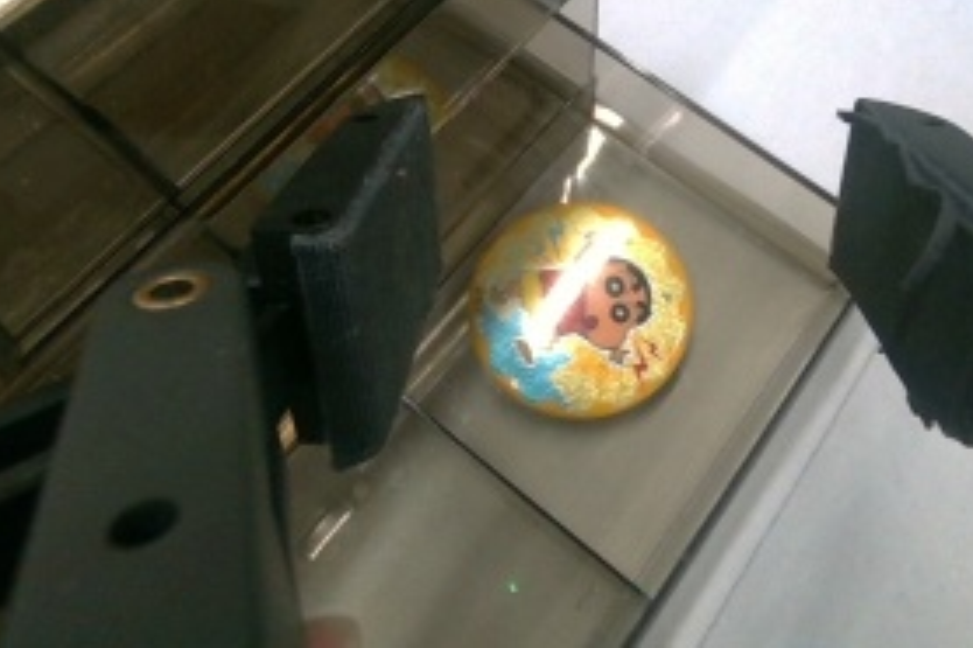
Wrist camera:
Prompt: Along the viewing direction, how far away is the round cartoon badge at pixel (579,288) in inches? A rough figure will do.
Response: About 6 inches

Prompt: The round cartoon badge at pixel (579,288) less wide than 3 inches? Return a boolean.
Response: True

